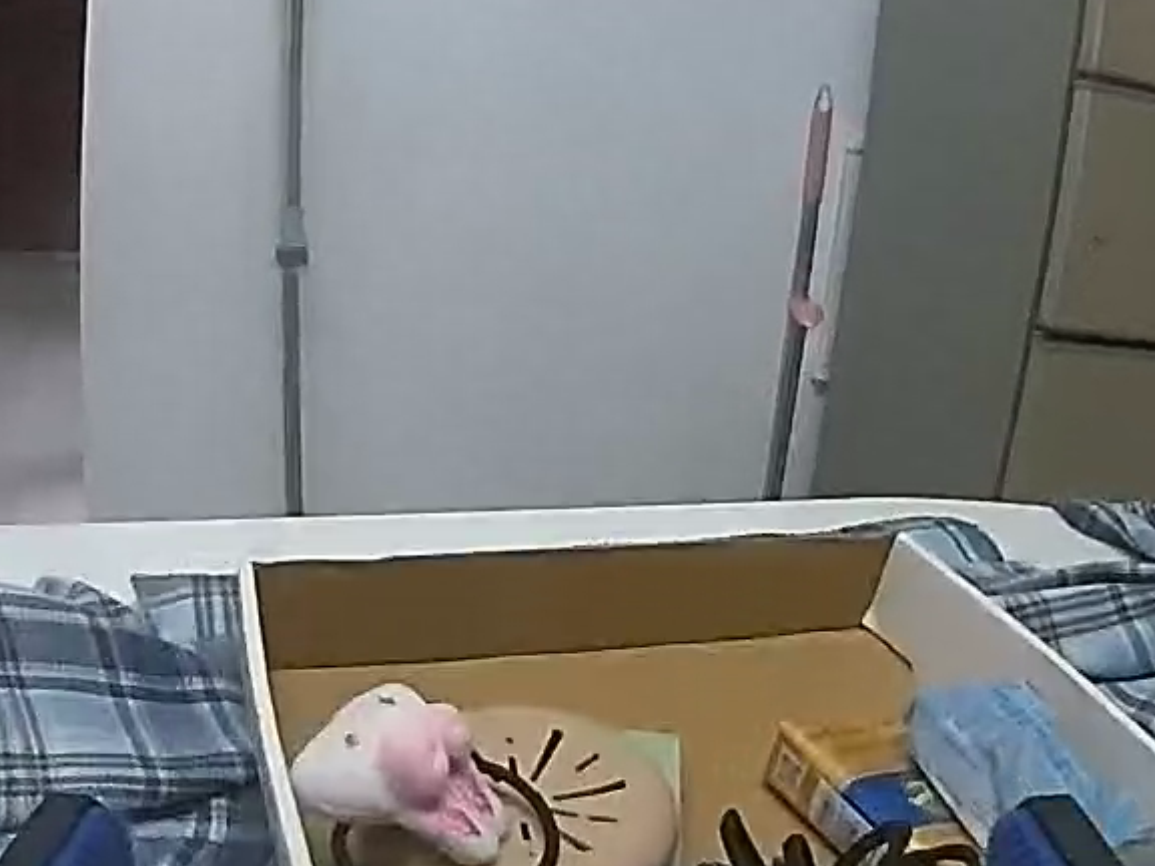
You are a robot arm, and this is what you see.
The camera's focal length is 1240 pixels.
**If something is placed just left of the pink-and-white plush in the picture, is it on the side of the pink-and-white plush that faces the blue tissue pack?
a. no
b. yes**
a

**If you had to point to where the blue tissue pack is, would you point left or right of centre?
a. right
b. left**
a

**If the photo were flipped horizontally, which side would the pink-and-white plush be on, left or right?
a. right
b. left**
a

